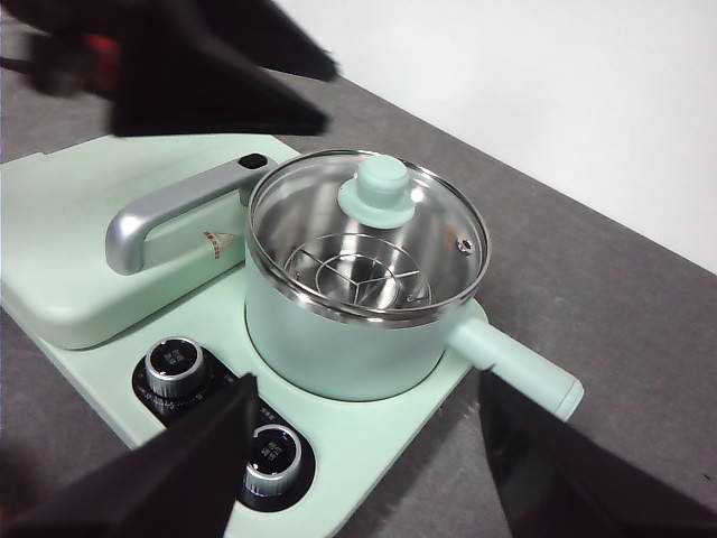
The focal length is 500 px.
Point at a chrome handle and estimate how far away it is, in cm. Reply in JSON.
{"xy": [128, 230], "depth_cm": 31.4}
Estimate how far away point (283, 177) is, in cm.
33.9
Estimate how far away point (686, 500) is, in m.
0.071
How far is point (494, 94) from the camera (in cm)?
67.8
